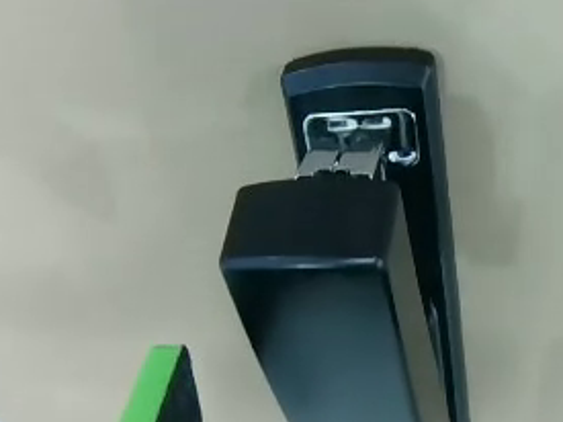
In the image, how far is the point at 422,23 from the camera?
0.484ft

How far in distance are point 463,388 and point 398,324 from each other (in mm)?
81

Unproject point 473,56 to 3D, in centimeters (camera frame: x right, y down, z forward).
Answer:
(3.9, -3.2, 14.8)

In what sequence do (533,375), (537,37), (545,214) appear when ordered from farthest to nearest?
(533,375), (545,214), (537,37)

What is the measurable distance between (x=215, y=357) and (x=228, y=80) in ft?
0.284

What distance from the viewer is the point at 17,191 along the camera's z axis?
0.667ft

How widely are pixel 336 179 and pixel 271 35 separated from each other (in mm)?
51

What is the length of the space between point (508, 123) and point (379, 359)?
2.39 inches

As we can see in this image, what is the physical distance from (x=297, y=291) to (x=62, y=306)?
0.127 metres

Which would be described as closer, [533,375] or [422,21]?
[422,21]

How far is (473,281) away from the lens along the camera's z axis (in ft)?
0.581

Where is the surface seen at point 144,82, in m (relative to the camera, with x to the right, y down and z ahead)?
(-0.033, -0.030, 0.173)

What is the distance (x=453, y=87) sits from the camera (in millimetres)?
153

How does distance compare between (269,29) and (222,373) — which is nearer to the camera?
(269,29)

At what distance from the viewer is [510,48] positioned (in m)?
0.145

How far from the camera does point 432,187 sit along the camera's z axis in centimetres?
15.7

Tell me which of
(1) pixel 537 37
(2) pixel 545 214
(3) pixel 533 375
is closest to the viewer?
(1) pixel 537 37

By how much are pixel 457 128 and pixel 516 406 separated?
3.40 inches

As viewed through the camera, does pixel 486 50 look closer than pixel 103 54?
Yes

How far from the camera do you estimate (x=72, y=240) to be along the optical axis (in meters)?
0.207

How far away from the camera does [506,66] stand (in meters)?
0.148

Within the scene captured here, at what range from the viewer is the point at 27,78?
182mm

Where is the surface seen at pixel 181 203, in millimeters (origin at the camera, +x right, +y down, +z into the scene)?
(-26, -2, 189)
